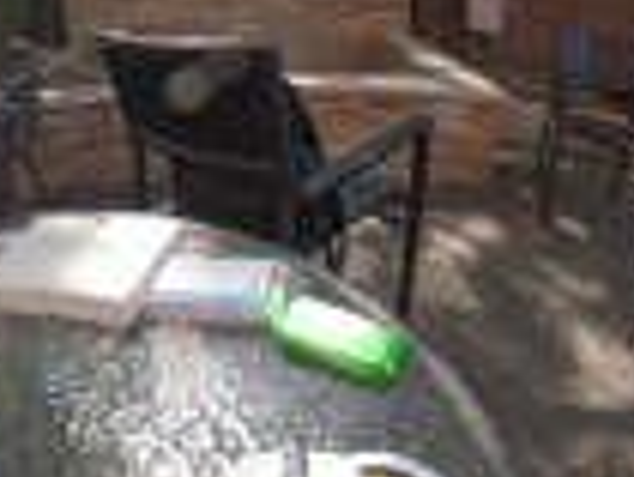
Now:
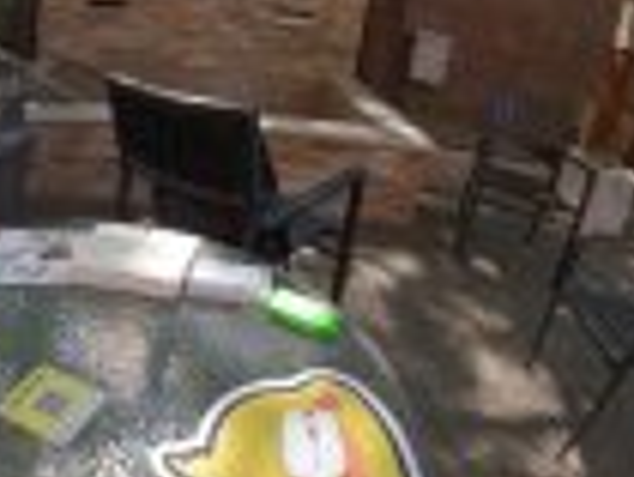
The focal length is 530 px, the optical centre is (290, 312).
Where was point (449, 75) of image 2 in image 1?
[508, 22]
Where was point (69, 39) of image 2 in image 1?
[99, 21]
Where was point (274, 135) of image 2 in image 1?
[324, 94]
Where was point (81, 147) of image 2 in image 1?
[113, 129]
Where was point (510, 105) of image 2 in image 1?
[581, 45]
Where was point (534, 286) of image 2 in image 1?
[627, 248]
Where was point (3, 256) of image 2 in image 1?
out of view
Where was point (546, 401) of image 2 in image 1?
out of view
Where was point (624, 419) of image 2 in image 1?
out of view
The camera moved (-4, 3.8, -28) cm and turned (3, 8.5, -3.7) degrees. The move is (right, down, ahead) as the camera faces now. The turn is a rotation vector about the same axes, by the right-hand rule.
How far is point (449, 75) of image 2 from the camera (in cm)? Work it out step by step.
Same point in image 1: (508, 22)
Lens distortion: too large to triangulate
Estimated depth: about 429.3 cm
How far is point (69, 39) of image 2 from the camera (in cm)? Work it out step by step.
Same point in image 1: (99, 21)
Lens distortion: too large to triangulate
Estimated depth: about 352.7 cm
